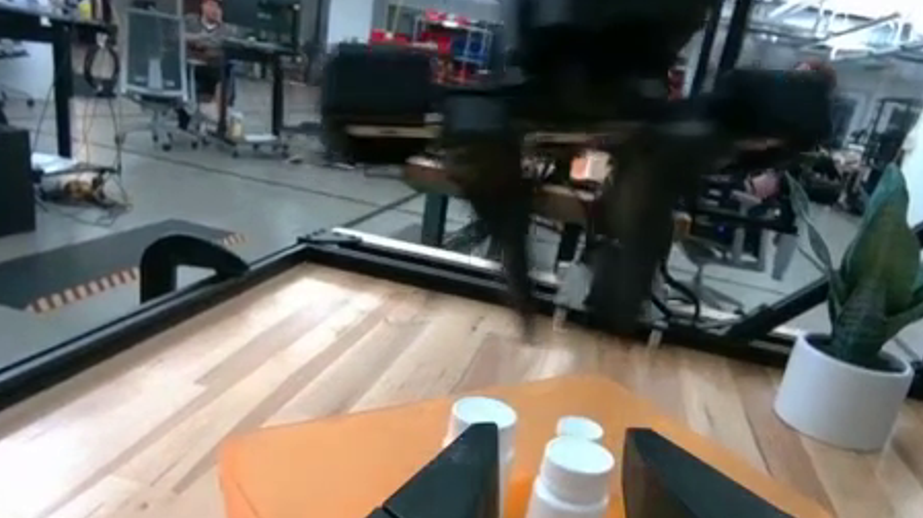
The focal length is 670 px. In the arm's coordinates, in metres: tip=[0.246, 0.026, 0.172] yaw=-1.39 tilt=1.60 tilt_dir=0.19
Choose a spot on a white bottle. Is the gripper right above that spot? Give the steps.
White bottle: pixel (570, 492)
Going straight down, the gripper lands: below the picture
Gap right in the picture ≈ 0.039 m
Gap up in the picture ≈ 0.199 m
Picture right, in the arm's axes = (cos(yaw), sin(yaw)) = (cos(-1.39), sin(-1.39)) = (0.180, -0.984)
Picture up, in the arm's axes = (-sin(yaw), cos(yaw)) = (0.984, 0.180)
Move = gap right × picture right + gap up × picture up = 0.039 × (0.180, -0.984) + 0.199 × (0.984, 0.180) = (0.203, -0.003) m
New position = tip + move = (0.246, 0.026) + (0.203, -0.003) = (0.449, 0.023) m
Distance to move = √(0.203² + (-0.003)²) = 0.203 m
Lined up (within 0.02 m)? 0.203 ≥ 0.02, so no
